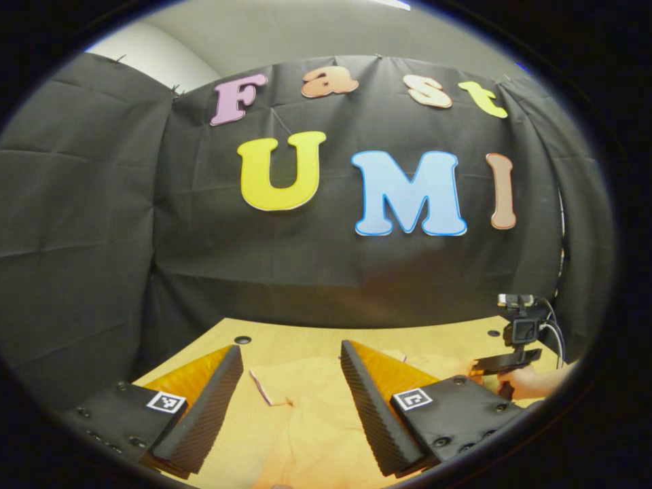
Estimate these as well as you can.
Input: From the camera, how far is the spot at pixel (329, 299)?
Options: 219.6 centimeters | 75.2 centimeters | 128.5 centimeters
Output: 75.2 centimeters
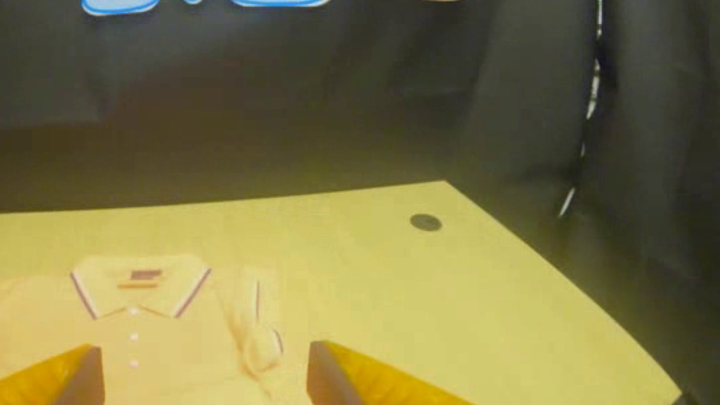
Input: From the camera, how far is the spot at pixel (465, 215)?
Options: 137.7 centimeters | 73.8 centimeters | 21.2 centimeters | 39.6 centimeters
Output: 73.8 centimeters
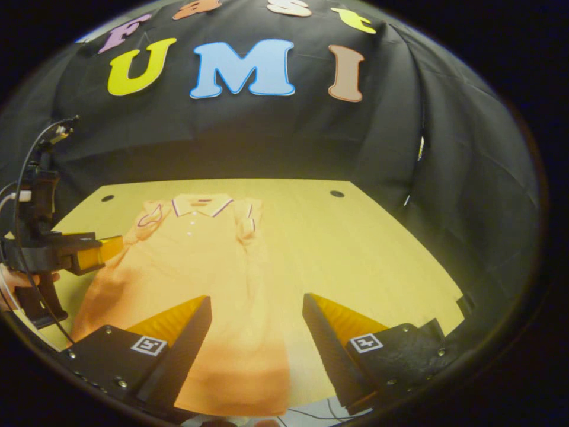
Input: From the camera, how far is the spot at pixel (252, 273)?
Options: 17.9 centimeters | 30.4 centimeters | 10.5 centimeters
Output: 30.4 centimeters
